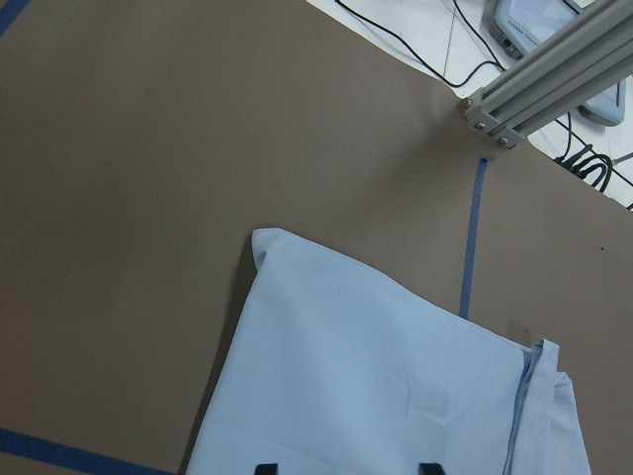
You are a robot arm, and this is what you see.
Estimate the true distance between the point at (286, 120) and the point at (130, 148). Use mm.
Just about 125 mm.

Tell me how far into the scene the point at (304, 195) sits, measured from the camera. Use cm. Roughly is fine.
Depth: 36 cm.

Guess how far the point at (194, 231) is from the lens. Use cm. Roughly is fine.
31 cm from the camera.

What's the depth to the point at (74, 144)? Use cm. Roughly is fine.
About 29 cm from the camera.

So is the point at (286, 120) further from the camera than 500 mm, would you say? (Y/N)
N

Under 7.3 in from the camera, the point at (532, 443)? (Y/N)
N

